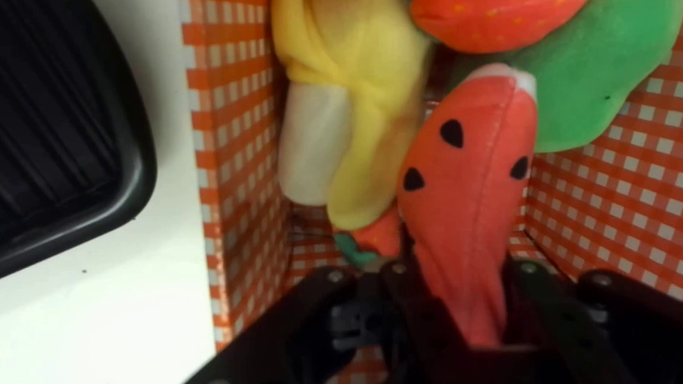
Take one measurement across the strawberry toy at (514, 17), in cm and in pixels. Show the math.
Real size ≈ 4.6 cm
Edge pixels: (412, 17), (571, 17)
Size in pixels = 571 - 412 = 159 px
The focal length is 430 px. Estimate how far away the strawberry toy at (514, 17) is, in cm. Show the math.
Distance = focal length · real size / size in pixels = 430 · 4.6 / 159 = 12.4 cm
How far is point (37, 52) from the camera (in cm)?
18.3
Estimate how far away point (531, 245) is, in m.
0.232
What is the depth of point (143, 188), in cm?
18.8
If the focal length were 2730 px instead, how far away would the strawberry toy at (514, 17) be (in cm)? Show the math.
Distance = focal length · real size / size in pixels = 2730 · 4.6 / 159 = 79.0 cm
